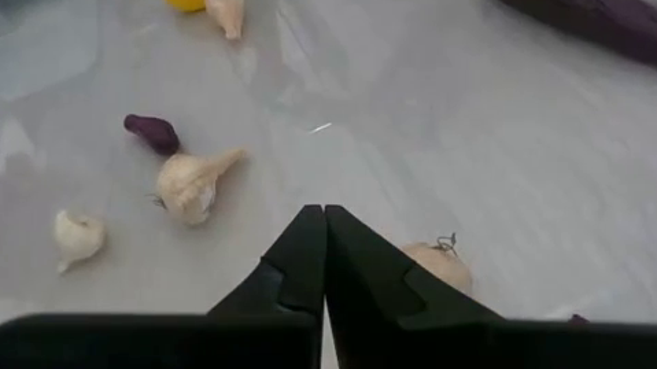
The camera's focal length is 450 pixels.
A vertical line starts at the photo's centre and slides sideways. To reach a side edge without ever crossing the beige garlic bulb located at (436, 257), which way should it slide, left or right? left
From the camera's perspective, if the gripper moves sideways to knock the beige garlic bulb aside, is the gripper side farthest from the beige garlic bulb its right or left? left
